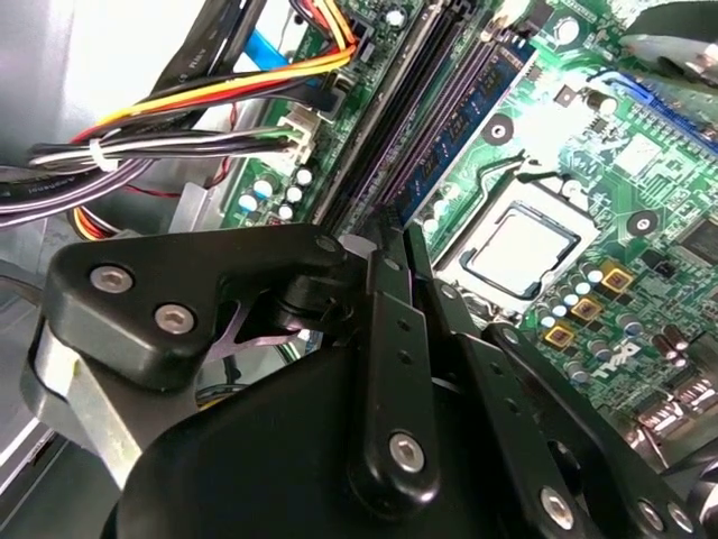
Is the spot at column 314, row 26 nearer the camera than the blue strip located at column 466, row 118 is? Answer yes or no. yes
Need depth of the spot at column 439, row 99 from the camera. The camera is 163 millimetres from the spot at column 439, row 99.
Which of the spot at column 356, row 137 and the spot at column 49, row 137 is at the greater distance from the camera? The farther one is the spot at column 49, row 137.
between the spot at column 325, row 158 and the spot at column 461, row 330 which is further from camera Looks like the spot at column 325, row 158.
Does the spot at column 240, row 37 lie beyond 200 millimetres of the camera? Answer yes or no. no
